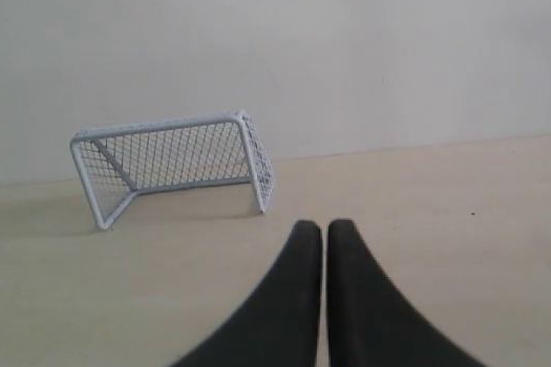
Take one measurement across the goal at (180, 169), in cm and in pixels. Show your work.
True span ≈ 22.3 cm
Endpoints: (82, 182), (268, 159)
Span in pixels = √((268 − 82)² + (182 − 159)²) = 187 px
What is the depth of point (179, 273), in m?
0.527
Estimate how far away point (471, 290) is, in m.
0.440
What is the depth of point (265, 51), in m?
0.699
